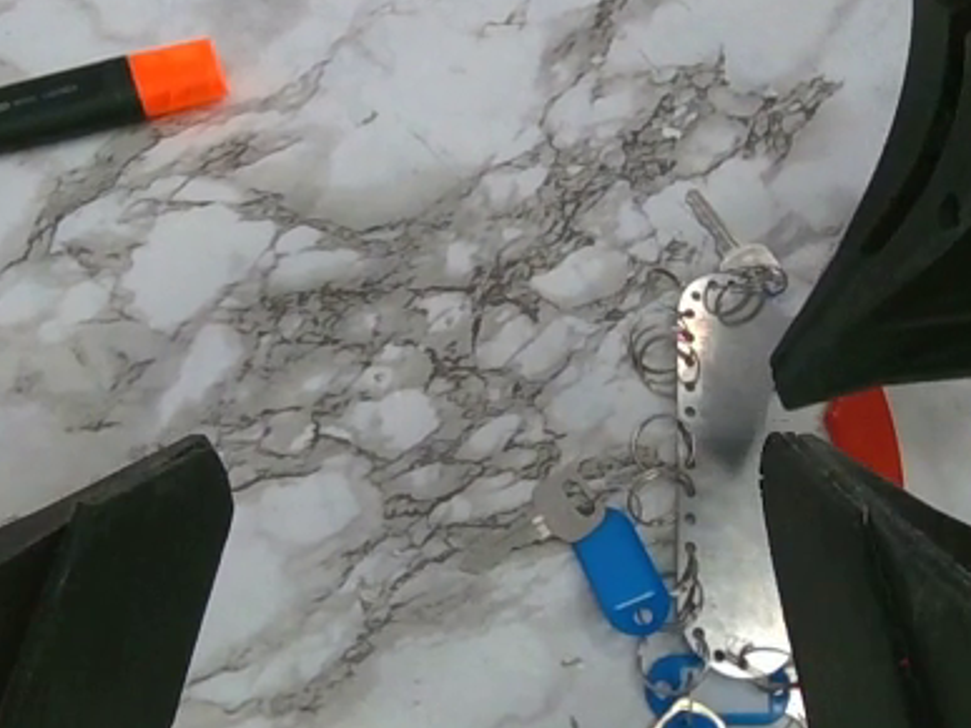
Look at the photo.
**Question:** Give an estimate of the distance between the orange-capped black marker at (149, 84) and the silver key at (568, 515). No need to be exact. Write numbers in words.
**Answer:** two hundred twenty-four millimetres

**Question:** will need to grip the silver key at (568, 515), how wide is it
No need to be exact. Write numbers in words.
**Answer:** twenty-three millimetres

